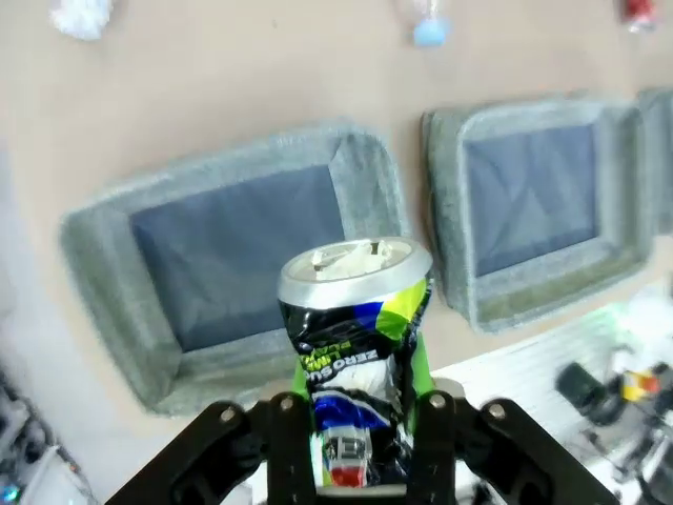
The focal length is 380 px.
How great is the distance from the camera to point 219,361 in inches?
15.65

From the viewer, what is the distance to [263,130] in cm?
34.0

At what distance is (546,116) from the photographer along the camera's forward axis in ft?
1.197

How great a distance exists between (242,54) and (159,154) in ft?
0.405

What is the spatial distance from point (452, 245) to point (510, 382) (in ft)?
1.592

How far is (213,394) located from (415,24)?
0.422 meters

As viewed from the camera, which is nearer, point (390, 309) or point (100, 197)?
point (390, 309)

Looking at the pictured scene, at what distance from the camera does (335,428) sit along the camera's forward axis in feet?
0.363

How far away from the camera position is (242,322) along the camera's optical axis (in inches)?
15.52

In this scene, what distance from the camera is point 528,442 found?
83 mm

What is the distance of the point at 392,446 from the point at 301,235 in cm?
28.0

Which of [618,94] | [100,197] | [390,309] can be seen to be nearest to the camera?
[390,309]

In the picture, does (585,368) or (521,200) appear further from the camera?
(585,368)

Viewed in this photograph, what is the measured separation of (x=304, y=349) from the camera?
109mm

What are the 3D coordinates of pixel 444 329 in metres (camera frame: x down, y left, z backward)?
(0.085, -0.125, -0.444)

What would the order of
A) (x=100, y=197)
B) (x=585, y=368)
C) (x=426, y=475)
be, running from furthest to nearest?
(x=585, y=368)
(x=100, y=197)
(x=426, y=475)

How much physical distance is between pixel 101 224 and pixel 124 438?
65.11 inches

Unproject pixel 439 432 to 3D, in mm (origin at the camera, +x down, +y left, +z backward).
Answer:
(46, -26, -92)

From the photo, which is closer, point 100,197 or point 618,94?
point 100,197

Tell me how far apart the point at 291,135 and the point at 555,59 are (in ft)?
1.093

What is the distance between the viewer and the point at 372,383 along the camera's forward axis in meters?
0.111

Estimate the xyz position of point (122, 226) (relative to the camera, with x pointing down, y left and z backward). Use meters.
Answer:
(-0.032, 0.215, -0.333)

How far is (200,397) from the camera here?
35.3 cm
